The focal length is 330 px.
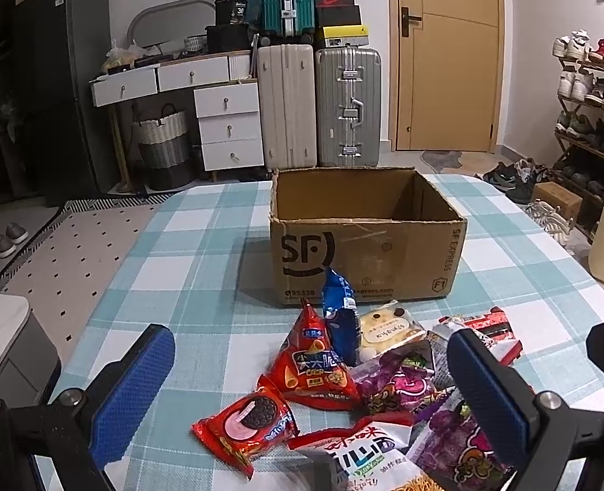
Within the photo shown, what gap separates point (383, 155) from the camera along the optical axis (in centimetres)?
221.7

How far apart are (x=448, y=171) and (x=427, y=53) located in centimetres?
87.0

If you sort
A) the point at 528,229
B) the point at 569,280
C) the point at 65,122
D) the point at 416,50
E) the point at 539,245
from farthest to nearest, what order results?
the point at 416,50 → the point at 65,122 → the point at 528,229 → the point at 539,245 → the point at 569,280

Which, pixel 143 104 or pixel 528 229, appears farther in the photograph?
pixel 143 104

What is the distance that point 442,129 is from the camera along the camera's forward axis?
2220 mm

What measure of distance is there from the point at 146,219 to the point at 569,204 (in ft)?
6.787

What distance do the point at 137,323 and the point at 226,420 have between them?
0.185 m

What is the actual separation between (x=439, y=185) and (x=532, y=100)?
2.019m

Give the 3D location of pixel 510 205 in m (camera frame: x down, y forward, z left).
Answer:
(-0.076, 0.546, -0.407)

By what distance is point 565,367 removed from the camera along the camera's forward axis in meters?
0.242

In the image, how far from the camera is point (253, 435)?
205 mm

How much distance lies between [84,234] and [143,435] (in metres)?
1.580

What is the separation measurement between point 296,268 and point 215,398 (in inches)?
5.87

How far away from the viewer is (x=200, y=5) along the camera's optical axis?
1578 millimetres

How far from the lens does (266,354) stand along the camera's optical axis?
1.006 feet

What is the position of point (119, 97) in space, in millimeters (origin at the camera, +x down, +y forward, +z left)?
(-791, 1459, 1001)

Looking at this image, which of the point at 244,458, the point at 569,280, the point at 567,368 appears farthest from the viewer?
the point at 569,280

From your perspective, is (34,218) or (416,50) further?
(416,50)

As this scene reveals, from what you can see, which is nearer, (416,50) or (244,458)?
(244,458)

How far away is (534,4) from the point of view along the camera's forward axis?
1.394 meters

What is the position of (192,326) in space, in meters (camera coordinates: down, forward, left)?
(0.089, 0.338, 0.120)

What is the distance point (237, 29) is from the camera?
142.7 centimetres

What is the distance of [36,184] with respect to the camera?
1.759 meters
